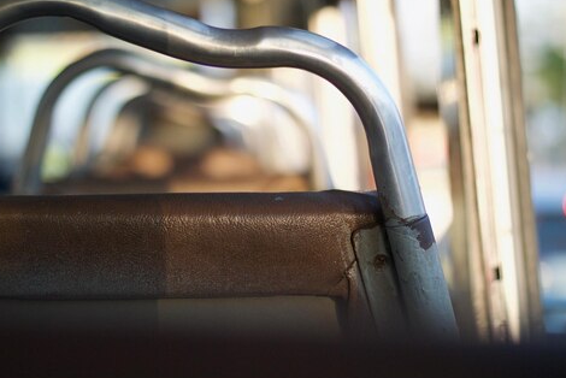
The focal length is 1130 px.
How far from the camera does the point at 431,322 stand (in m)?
1.22

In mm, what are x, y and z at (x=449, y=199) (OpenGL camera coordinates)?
(384, -23, -2608)

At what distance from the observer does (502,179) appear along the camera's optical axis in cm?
223

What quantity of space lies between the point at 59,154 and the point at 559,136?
1712cm

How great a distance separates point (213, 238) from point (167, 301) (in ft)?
0.28

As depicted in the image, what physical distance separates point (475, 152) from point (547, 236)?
4.77 metres

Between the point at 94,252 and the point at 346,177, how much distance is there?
3.60m

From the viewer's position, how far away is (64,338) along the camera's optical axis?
0.66 m

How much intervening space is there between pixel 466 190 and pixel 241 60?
47.7 inches

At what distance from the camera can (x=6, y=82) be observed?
497 inches

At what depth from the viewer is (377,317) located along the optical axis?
125 cm

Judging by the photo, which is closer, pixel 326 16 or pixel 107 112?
pixel 326 16

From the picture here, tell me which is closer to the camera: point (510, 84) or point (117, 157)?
point (510, 84)

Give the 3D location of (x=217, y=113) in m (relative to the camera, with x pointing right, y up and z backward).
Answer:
(-0.36, 0.41, -6.17)

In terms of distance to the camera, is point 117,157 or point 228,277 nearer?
point 228,277

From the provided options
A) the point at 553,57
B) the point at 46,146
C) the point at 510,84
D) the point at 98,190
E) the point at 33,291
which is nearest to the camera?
the point at 33,291

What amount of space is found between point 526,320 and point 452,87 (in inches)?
19.3

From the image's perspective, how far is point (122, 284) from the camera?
123 centimetres

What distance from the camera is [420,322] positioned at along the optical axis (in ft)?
4.01

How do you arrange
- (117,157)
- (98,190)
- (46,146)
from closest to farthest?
1. (46,146)
2. (98,190)
3. (117,157)

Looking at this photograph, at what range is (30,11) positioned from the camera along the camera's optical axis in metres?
1.14

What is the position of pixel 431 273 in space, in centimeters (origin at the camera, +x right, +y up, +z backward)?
(16, -9, -123)

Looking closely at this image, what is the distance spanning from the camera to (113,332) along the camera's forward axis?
2.19 ft
